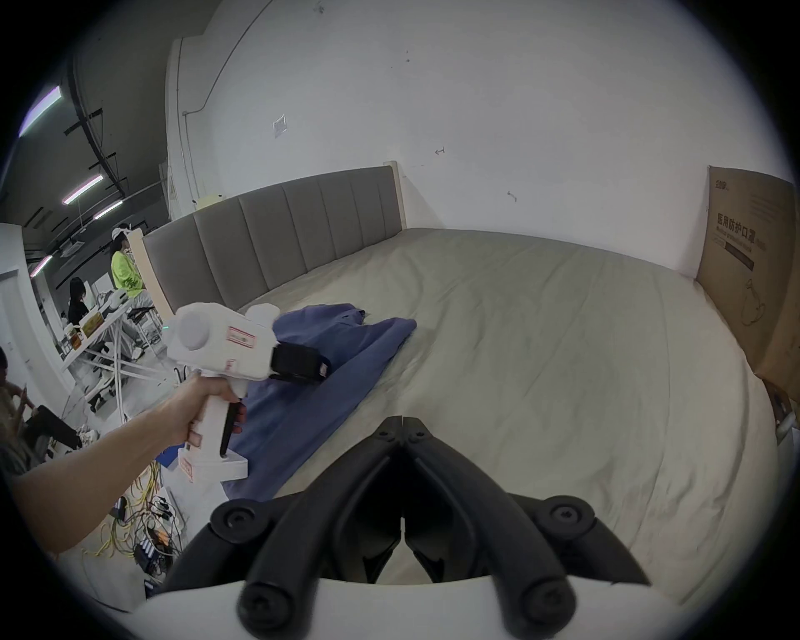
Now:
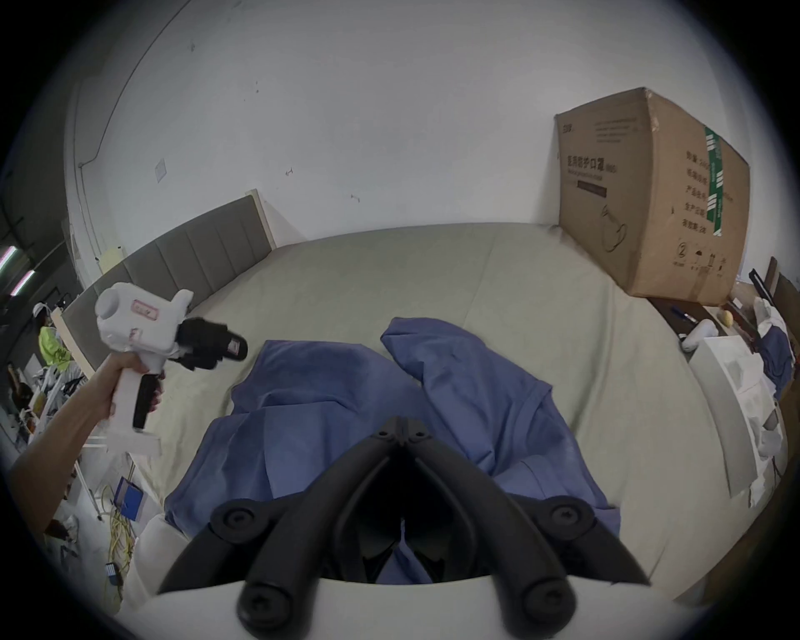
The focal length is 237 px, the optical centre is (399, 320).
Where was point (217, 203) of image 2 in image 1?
[344, 167]
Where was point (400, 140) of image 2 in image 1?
[570, 148]
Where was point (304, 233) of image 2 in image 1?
[443, 219]
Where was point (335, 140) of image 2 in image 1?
[499, 129]
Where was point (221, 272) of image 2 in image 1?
[348, 238]
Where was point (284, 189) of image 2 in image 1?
[430, 168]
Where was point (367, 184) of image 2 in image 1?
[527, 185]
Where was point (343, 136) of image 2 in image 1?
[508, 128]
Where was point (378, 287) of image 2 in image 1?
[576, 307]
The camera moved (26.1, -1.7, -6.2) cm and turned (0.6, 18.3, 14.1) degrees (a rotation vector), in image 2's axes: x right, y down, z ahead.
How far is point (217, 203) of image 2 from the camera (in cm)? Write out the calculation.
In image 1: (344, 167)
Lens distortion: too large to triangulate
Depth by eye ~ 116.4 cm
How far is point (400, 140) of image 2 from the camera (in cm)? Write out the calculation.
In image 1: (570, 148)
Lens distortion: too large to triangulate
Depth by eye ~ 82.0 cm
